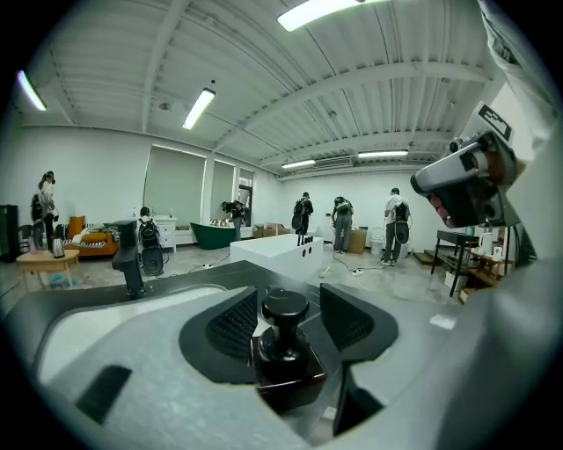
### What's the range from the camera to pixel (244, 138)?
approximately 3.050 meters

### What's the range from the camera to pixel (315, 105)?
approximately 1.868 meters

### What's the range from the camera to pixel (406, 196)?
approximately 3.157 meters

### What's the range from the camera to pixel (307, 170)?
approximately 4.804 meters

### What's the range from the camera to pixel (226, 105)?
approximately 1.838 meters

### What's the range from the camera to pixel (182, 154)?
approximately 2.827 meters

